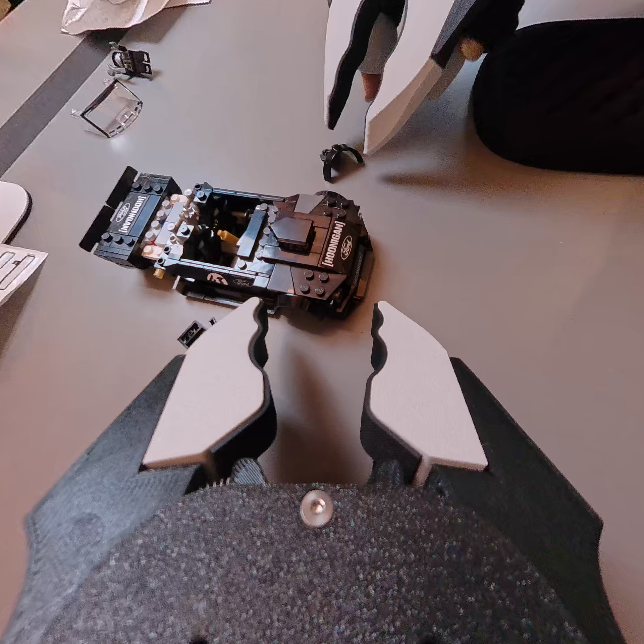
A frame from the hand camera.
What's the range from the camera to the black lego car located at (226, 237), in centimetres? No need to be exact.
The camera is separated from the black lego car located at (226, 237) by 16 centimetres.
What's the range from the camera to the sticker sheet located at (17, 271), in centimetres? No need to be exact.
The camera is separated from the sticker sheet located at (17, 271) by 19 centimetres.
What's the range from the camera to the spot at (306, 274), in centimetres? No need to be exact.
The camera is separated from the spot at (306, 274) by 14 centimetres.
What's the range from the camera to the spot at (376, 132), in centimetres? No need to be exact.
The camera is separated from the spot at (376, 132) by 17 centimetres.
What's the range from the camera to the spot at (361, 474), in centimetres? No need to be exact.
The camera is separated from the spot at (361, 474) by 13 centimetres.
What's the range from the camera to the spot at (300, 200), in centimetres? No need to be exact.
The camera is separated from the spot at (300, 200) by 16 centimetres.
